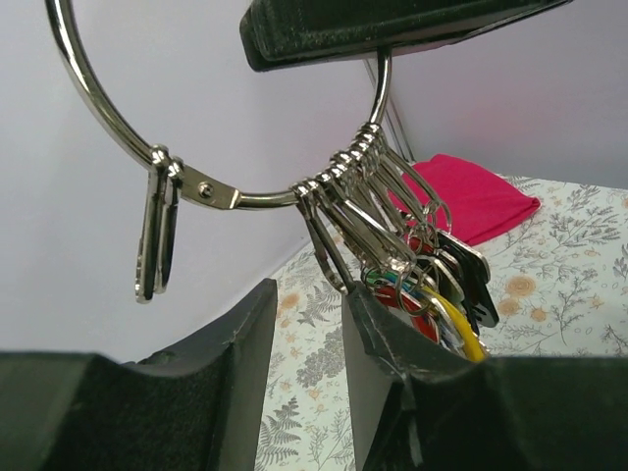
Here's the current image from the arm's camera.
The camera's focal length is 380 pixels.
If you stretched a string from point x=284, y=126 straight to the red cloth at x=471, y=196, how long would it be? Answer in a sentence. Answer: It comes to 16.1 in.
More than 20 in between the camera and point x=415, y=111? Answer: yep
How far are point x=94, y=39 and point x=110, y=53 from each other? Answer in a sentence. Answer: They're about 1.1 in apart.
How far from the camera would you say the red cloth at x=471, y=196 is? Answer in a sentence. Answer: The red cloth at x=471, y=196 sits about 28.6 in away.
checking depth order, point x=507, y=316 or point x=284, y=126 nearer the camera? Answer in a sentence. Answer: The nearer one is point x=507, y=316.
Camera distance of point x=318, y=352? Answer in a sentence. Answer: I'd estimate 24.6 in.
